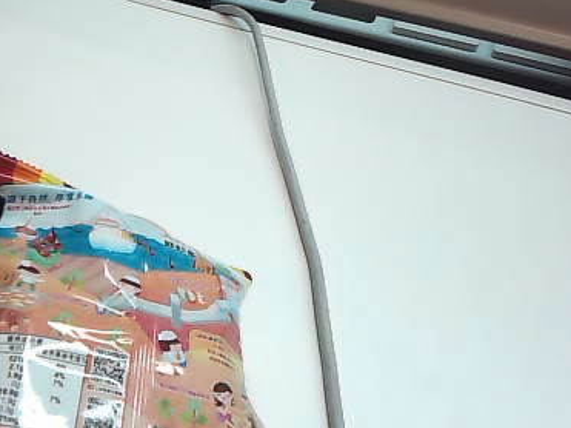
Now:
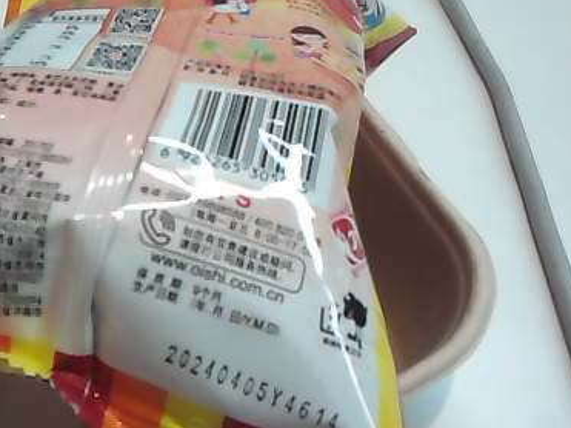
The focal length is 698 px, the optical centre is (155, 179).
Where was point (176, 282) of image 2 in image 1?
out of view
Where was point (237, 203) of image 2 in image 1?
out of view
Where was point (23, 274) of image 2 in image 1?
out of view
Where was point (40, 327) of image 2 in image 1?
out of view
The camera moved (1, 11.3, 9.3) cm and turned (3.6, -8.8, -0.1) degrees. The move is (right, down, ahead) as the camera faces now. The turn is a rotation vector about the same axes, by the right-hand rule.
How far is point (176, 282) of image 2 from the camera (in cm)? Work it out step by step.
In image 1: out of view, so can't triangulate
Depth by eye ≈ 12.7 cm
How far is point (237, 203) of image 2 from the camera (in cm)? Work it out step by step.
In image 1: out of view, so can't triangulate
Depth by eye ≈ 13.4 cm
